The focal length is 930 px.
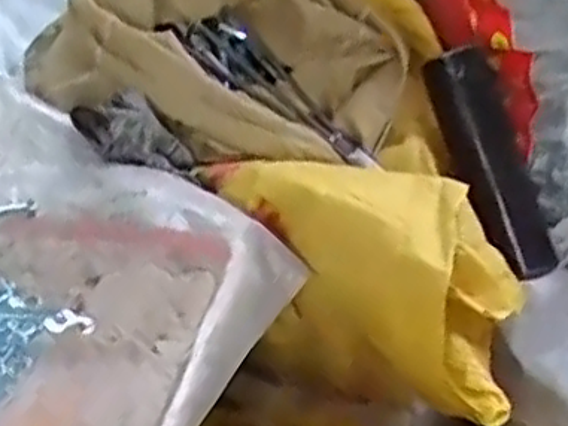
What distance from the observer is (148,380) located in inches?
20.61

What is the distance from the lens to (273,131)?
75.0 cm

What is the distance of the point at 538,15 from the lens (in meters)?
0.858

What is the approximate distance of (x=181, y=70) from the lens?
0.745 meters

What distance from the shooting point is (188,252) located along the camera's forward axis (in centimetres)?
60.2

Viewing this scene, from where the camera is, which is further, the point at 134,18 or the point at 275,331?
the point at 134,18

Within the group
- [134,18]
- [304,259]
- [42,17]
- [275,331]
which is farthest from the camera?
[42,17]

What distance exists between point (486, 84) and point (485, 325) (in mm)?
267

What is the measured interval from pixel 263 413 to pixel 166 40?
0.315m

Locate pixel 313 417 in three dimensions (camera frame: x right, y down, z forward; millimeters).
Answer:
(25, 172, 782)

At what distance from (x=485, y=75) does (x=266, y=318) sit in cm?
37.3

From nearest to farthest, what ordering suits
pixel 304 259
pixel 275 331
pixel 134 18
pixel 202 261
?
1. pixel 202 261
2. pixel 304 259
3. pixel 275 331
4. pixel 134 18

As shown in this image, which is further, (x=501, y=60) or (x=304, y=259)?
(x=501, y=60)

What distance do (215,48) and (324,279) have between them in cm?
27.5

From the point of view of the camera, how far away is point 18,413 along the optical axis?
0.512 metres

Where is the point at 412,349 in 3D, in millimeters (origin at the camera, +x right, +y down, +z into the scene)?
(88, 94, 639)

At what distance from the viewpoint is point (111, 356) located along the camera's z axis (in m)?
0.535

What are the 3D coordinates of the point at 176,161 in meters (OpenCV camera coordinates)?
(-0.083, -0.040, 0.721)

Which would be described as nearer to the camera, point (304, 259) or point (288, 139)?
point (304, 259)

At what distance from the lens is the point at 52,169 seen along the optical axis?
0.709 m

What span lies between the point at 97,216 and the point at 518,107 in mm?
452

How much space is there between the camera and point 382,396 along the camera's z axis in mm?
791

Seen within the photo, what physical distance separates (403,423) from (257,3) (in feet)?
1.270
